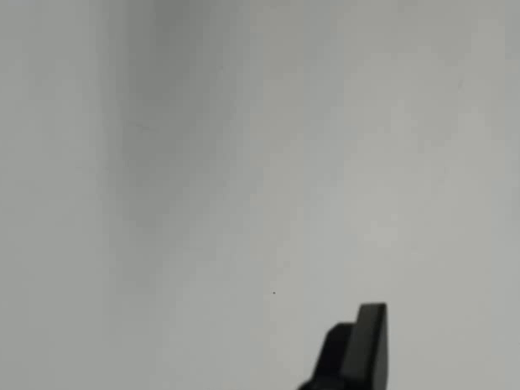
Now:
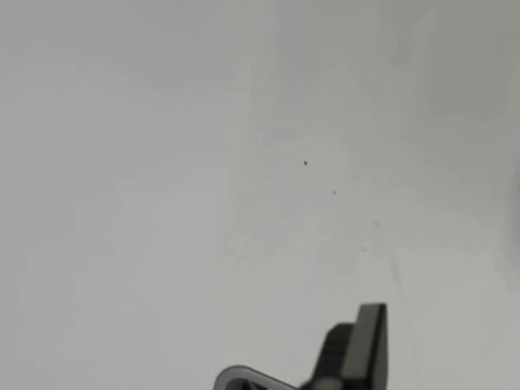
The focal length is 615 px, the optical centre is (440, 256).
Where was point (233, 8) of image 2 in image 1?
[475, 269]
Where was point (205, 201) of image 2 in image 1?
[459, 374]
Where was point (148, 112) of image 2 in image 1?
[422, 330]
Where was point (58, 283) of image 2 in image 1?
out of view
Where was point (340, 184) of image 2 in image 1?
out of view
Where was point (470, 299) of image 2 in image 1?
out of view
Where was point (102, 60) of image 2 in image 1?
[393, 305]
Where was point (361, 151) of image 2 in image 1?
out of view
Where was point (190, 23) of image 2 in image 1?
[448, 279]
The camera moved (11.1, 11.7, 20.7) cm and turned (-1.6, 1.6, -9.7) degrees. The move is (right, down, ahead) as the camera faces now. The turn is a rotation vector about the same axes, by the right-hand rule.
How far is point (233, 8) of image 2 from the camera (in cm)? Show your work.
In image 1: (475, 269)
Lens distortion: small
Corrected for the turn = (475, 269) rotated by (1.6, -1.6, 9.7) degrees = (457, 256)
Shift in y = 256 − 8 = 248 px
Pixels from centre = 256 − 256 = 0 px
Depth = (focal length × move down − pixels from centre × move ahead) ÷ shift = (615 × 11.7 − 0 × 20.7) ÷ 248 = (7195.5 − 0) ÷ 248 = 7195.5 ÷ 248 = 29.0 cm
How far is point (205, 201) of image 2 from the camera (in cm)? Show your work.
In image 1: (459, 374)
Lens distortion: small
Corrected for the turn = (459, 374) rotated by (1.6, -1.6, 9.7) degrees = (423, 356)
Shift in x = 423 − 205 = 218 px
Pixels from centre = 423 − 440 = -17 px
Depth = (focal length × move right − pixels from centre × move ahead) ÷ shift = (615 × 11.1 − (-17) × 20.7) ÷ 218 = (6826.5 − (-351.9)) ÷ 218 = 7178.4 ÷ 218 = 32.9 cm
